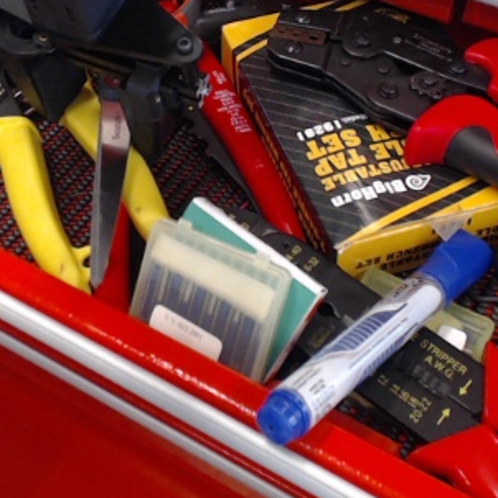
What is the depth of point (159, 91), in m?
0.359
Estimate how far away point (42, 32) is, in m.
0.360
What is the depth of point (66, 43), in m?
0.355
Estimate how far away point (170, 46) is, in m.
0.349
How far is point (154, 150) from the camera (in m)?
0.385
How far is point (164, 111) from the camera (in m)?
0.368
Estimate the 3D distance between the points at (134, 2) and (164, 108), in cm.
4.0
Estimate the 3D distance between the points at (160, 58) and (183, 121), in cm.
6.1
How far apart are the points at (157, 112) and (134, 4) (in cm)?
4.0
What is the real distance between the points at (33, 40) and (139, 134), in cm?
5.5
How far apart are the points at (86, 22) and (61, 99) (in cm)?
8.0
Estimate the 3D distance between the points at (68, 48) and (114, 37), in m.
0.017
